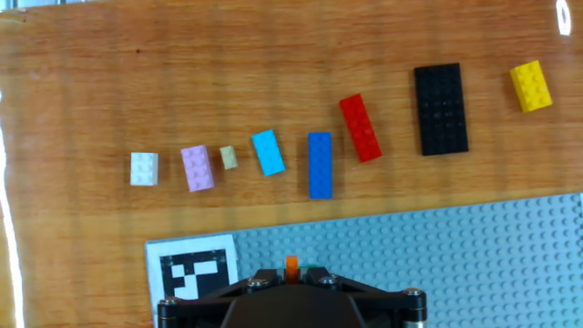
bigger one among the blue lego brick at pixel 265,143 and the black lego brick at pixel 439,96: the black lego brick
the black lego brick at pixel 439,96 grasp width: 3.2 cm
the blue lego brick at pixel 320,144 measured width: 1.7 cm
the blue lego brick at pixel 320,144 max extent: 4.8 cm
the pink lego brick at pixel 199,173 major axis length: 3.2 cm
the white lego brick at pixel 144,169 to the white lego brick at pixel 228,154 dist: 6.3 cm
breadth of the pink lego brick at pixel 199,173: 1.9 cm
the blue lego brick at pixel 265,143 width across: 1.6 cm
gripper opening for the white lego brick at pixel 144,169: 1.9 cm
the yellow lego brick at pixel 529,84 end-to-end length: 3.2 cm
